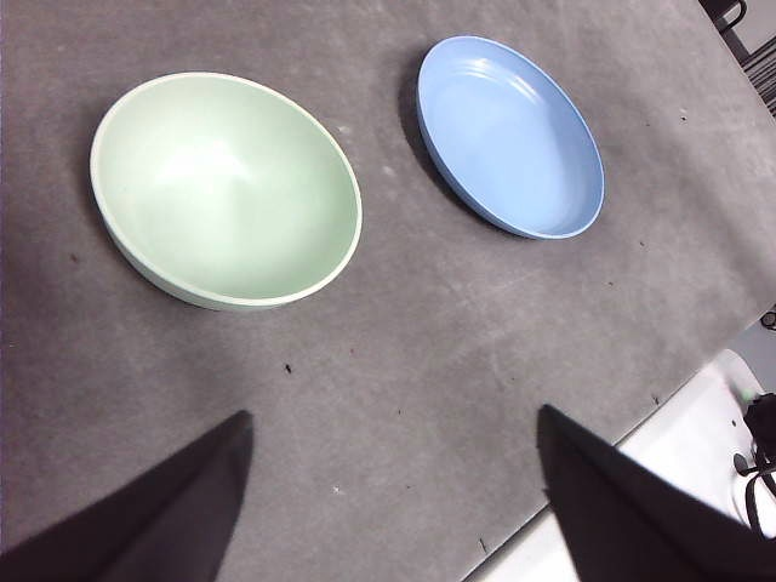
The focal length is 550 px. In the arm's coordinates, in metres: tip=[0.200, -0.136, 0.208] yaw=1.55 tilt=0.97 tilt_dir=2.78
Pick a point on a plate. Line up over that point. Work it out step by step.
Plate: at (509, 135)
Going straight down, the gripper lands at: (229, 528)
Offset right in the image ≈ 0.196 m
Offset up in the image ≈ 0.338 m
Image right, in the arm's axes = (cos(yaw), sin(yaw)) = (cos(1.55), sin(1.55)) = (0.021, 1.000)
Image up, in the arm's axes = (-sin(yaw), cos(yaw)) = (-1.000, 0.021)
Move = offset right × image right + offset up × image up = 0.196 × (0.021, 1.000) + 0.338 × (-1.000, 0.021) = (-0.334, 0.203) m
Goal = tip + move = (0.200, -0.136) + (-0.334, 0.203) = (-0.134, 0.067) m
Distance to move = √((-0.334)² + 0.203²) = 0.391 m
Lined up to begin with (within 0.02 m)? 0.391 ≥ 0.02, so no
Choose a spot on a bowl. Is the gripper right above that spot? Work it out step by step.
Bowl: at (224, 187)
Going straight down, the gripper lands at: (229, 528)
Offset right in the image ≈ -0.036 m
Offset up in the image ≈ 0.186 m
Image right, in the arm's axes = (cos(yaw), sin(yaw)) = (cos(1.55), sin(1.55)) = (0.021, 1.000)
Image up, in the arm's axes = (-sin(yaw), cos(yaw)) = (-1.000, 0.021)
Move = offset right × image right + offset up × image up = -0.036 × (0.021, 1.000) + 0.186 × (-1.000, 0.021) = (-0.187, -0.032) m
Goal = tip + move = (0.200, -0.136) + (-0.187, -0.032) = (0.013, -0.168) m
Distance to move = √((-0.187)² + (-0.032)²) = 0.190 m
Lined up (within 0.02 m)? 0.190 ≥ 0.02, so no
